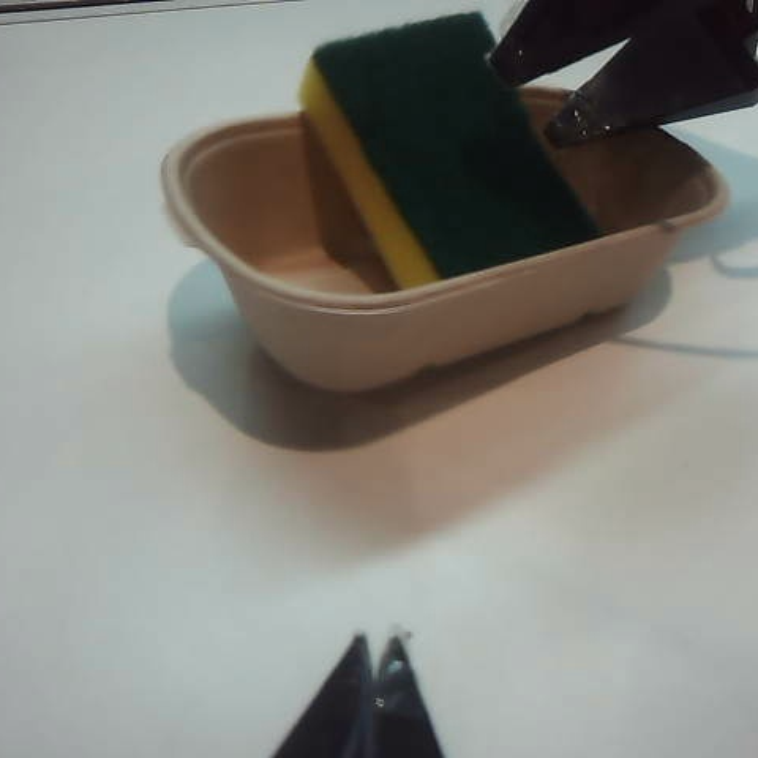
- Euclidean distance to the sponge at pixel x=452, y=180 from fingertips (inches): 7.2
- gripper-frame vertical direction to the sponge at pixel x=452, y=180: up
